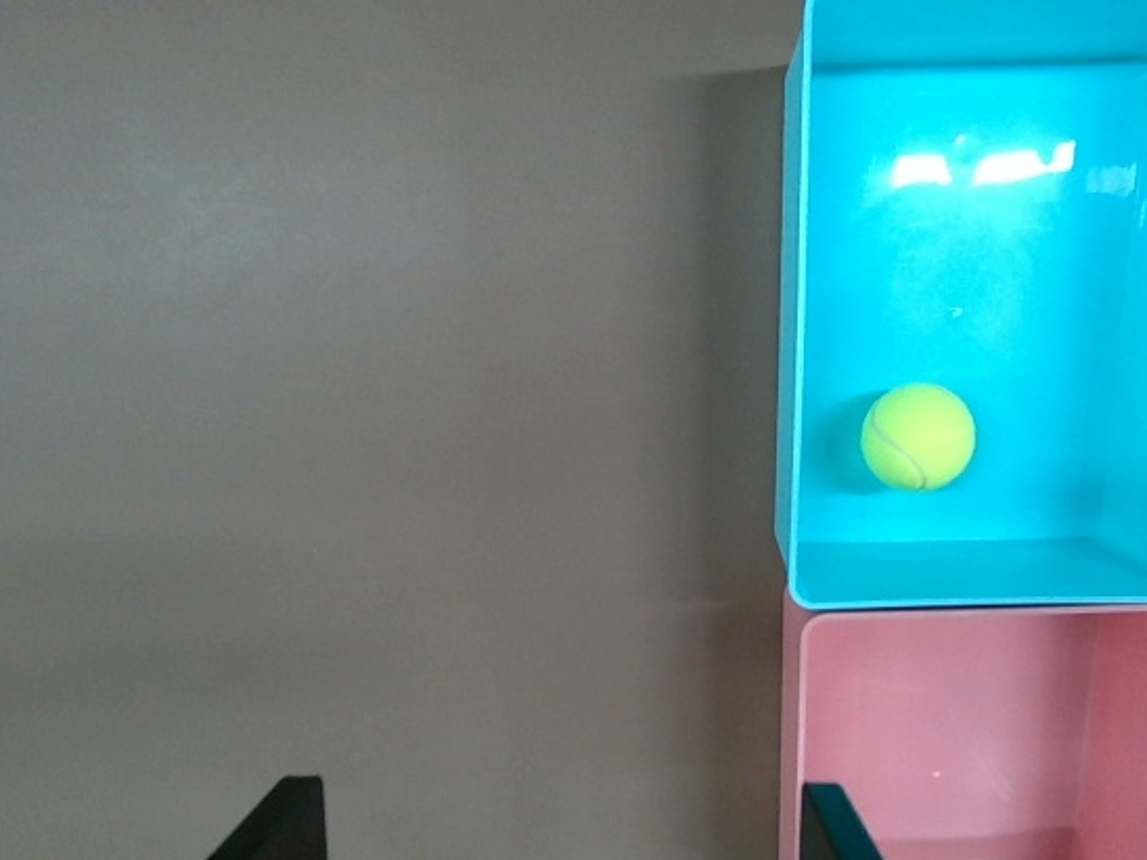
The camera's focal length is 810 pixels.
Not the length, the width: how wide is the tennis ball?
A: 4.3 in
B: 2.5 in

B

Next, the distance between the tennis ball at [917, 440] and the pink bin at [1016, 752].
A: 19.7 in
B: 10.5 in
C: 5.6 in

B

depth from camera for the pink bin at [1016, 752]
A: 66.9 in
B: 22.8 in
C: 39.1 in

B

